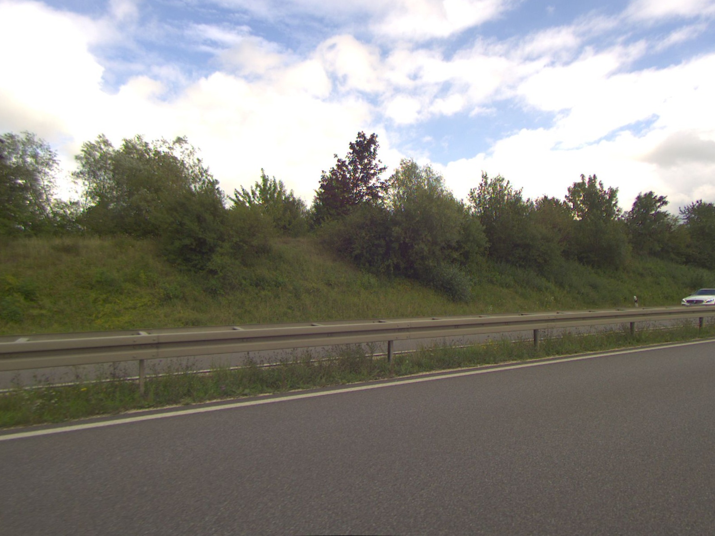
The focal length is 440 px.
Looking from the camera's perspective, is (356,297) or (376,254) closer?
(356,297)

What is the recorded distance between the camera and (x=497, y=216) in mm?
34656

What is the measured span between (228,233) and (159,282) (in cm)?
433

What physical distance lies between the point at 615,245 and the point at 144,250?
3901 centimetres

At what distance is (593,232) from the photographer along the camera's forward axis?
4232cm

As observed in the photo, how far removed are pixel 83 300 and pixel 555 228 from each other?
33104 millimetres

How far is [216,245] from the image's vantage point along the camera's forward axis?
69.5ft

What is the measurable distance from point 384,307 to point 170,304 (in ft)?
34.2

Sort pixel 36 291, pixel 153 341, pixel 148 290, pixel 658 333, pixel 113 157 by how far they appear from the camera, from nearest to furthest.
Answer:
pixel 153 341 < pixel 658 333 < pixel 36 291 < pixel 148 290 < pixel 113 157

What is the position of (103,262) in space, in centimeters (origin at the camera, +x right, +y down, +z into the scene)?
(-1155, -22, 1982)

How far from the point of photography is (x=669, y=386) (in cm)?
625

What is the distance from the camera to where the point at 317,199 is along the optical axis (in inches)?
1448

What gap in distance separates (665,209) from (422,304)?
42.8 metres

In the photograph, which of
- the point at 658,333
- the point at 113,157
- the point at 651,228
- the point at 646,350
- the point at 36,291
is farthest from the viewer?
the point at 651,228

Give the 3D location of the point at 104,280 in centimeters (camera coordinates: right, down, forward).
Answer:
(-1075, 51, 1851)

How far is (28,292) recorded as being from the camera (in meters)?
16.5

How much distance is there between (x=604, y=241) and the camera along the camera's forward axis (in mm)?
40738

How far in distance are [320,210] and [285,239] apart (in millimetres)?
9928

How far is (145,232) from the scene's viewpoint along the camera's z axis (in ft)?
86.0

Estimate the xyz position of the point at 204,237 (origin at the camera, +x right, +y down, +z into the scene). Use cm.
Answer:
(-774, -146, 2214)

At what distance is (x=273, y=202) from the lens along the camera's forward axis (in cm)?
3182

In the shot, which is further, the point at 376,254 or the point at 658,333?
the point at 376,254

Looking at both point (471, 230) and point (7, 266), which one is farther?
point (471, 230)
